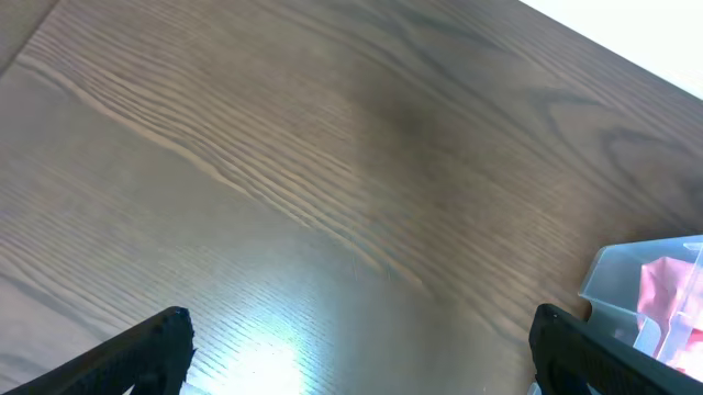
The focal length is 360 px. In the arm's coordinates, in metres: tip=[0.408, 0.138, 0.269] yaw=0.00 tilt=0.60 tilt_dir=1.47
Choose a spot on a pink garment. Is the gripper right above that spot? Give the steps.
Pink garment: pixel (665, 286)
Where the gripper would land: (332, 268)
Gap right in the picture ≈ 0.302 m
Gap up in the picture ≈ -0.013 m
Picture right, in the arm's axes = (cos(yaw), sin(yaw)) = (cos(0.00), sin(0.00)) = (1.000, 0.000)
Picture up, in the arm's axes = (-sin(yaw), cos(yaw)) = (0.000, 1.000)
Move = gap right · picture right + gap up · picture up = 0.302 · (1.000, 0.000) + (-0.013) · (0.000, 1.000) = (0.302, -0.013) m
Goal = tip + move = (0.408, 0.138) + (0.302, -0.013) = (0.710, 0.125) m
Distance to move = √(0.302² + (-0.013)²) = 0.302 m
Lined up (within 0.02 m)? 0.302 ≥ 0.02, so no
